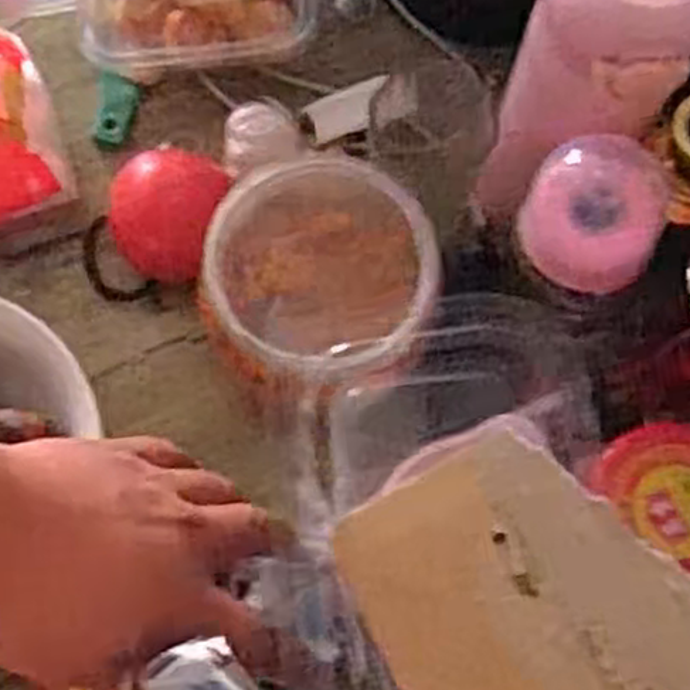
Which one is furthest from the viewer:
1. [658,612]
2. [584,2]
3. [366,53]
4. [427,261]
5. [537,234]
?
[366,53]

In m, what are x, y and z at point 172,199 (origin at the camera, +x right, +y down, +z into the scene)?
(-0.084, -0.071, 0.529)

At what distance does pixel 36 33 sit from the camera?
600 mm

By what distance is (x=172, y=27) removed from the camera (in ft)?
1.861

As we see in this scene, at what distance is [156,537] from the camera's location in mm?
396

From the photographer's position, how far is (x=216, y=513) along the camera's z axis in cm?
43.6

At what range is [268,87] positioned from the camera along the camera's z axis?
0.600 meters

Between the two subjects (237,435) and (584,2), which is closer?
(584,2)

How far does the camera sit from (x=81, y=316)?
56.4 cm

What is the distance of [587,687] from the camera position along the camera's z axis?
0.333 metres

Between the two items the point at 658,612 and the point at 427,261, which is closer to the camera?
the point at 658,612

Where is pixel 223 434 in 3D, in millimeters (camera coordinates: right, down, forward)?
(-62, 45, 558)

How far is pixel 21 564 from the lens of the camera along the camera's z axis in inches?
14.12

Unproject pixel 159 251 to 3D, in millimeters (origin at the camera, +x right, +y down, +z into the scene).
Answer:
(-93, -47, 542)

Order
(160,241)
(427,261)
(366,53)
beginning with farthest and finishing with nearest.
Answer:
1. (366,53)
2. (160,241)
3. (427,261)

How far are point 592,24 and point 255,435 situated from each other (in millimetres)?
268

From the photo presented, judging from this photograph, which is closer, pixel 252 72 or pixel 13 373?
pixel 13 373

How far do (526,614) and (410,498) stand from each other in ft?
0.159

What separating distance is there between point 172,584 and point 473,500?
0.119m

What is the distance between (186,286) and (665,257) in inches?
9.15

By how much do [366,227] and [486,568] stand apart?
245mm

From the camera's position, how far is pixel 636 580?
1.128 feet

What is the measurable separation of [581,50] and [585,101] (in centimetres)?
1.9
